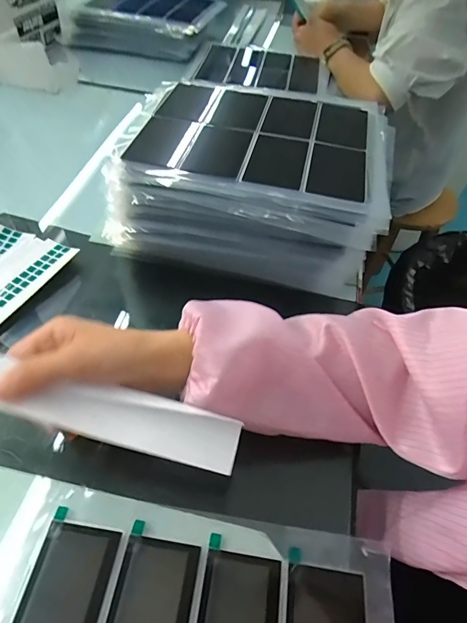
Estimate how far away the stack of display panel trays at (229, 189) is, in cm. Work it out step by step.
Edge pixels: (104, 174), (391, 174)
Physical span ~ 32.5 cm
Apparent span = 391 - 104 = 287 px
Focal length ~ 400 px
Distance from the camera = focal length * physical span / apparent span = 400 * 32.5 / 287 = 45.3 cm
